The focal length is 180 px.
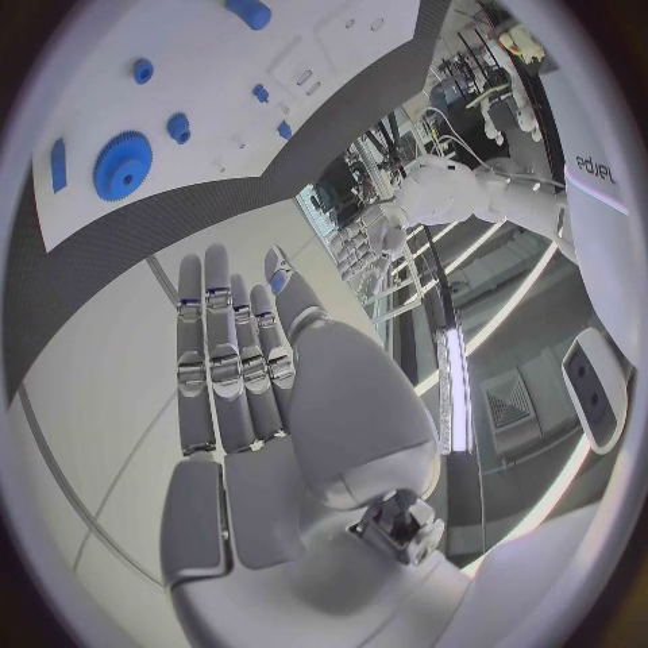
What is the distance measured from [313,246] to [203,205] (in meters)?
1.128

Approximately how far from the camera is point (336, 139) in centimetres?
43.6

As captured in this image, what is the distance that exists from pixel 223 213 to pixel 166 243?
156 mm

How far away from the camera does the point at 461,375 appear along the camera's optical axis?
20.56 inches

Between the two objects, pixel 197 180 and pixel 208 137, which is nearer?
pixel 208 137

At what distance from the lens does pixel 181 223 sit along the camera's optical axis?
0.868 feet

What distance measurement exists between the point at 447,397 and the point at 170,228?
2.764ft

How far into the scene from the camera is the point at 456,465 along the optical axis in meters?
1.421

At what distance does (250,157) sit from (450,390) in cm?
77.6

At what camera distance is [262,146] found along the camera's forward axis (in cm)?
25.8

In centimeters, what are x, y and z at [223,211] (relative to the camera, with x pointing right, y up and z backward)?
(-22.2, 21.3, -36.7)

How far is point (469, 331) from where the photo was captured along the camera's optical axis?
2.393 m

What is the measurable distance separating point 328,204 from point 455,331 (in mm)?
1581

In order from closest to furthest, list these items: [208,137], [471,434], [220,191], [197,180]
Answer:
[208,137] → [197,180] → [220,191] → [471,434]

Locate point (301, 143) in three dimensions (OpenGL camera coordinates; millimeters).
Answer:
(-37, 334, -344)

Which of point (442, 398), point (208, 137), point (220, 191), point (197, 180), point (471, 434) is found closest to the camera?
point (208, 137)

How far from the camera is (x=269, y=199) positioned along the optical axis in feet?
1.721

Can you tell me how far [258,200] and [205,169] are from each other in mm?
288

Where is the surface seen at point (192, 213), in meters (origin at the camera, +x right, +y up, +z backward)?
(-0.235, 0.165, -0.272)

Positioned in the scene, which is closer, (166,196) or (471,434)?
(166,196)

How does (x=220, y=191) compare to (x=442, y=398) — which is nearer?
(x=220, y=191)

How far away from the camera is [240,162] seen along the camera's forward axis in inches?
10.05

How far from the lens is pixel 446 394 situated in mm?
533
